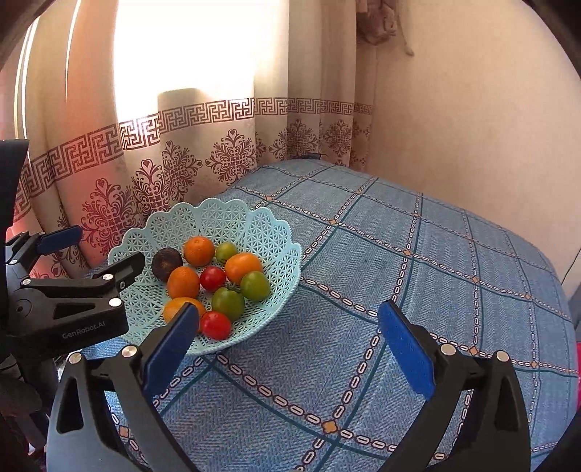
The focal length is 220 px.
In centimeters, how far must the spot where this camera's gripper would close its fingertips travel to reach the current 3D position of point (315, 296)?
11.6

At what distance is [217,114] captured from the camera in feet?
1.36

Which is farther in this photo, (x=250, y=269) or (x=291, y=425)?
(x=250, y=269)

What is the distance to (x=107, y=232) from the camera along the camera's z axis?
0.26 metres

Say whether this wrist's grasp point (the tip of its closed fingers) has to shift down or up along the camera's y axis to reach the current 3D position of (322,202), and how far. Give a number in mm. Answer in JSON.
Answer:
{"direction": "up", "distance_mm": 104}

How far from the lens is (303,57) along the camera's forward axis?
486 millimetres

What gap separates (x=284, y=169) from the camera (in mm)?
528

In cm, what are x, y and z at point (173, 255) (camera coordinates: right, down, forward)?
(-13.6, 1.9, 24.1)

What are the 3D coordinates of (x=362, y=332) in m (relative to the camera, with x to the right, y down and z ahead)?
(0.076, 0.095, 0.207)

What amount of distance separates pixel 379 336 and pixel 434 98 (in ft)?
3.65

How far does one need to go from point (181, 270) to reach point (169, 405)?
0.14 m

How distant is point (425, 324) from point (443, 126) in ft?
3.41

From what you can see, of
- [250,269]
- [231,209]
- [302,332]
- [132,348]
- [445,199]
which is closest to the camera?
[132,348]

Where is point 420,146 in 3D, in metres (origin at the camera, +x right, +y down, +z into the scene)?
(0.655, -0.462, 0.904)

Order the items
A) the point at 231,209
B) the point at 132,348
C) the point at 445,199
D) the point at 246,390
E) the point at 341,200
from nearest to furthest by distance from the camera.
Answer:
1. the point at 132,348
2. the point at 246,390
3. the point at 231,209
4. the point at 341,200
5. the point at 445,199

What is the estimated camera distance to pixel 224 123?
42.9 centimetres

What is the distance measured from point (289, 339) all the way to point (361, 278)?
121 mm

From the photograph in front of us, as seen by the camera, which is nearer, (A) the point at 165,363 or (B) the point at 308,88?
(A) the point at 165,363

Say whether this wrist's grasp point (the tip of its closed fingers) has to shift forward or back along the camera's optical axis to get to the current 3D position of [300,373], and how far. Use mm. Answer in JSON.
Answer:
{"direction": "forward", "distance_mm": 44}

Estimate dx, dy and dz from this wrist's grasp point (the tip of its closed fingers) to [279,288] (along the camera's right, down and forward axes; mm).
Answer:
(-11, 12, 88)

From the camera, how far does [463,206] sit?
0.88m

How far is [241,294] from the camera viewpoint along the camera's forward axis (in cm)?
20.9

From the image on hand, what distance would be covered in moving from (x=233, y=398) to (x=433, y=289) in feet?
0.87

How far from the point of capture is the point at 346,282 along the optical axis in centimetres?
25.8

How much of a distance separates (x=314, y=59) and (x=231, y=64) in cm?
28.0

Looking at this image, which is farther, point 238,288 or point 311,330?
point 238,288

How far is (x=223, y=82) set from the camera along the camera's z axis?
1.257ft
